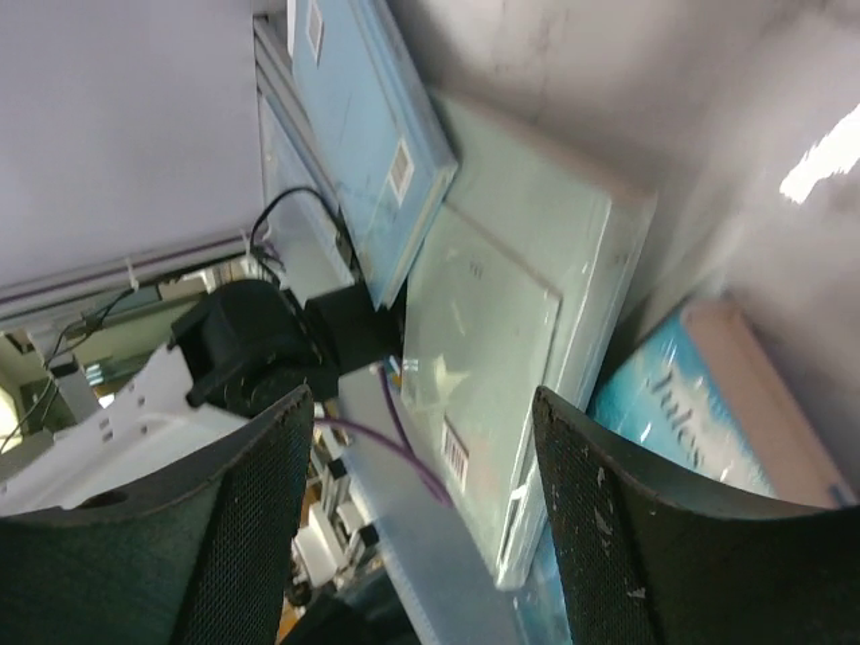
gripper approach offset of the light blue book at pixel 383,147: 16.7 cm
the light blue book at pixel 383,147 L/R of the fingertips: left
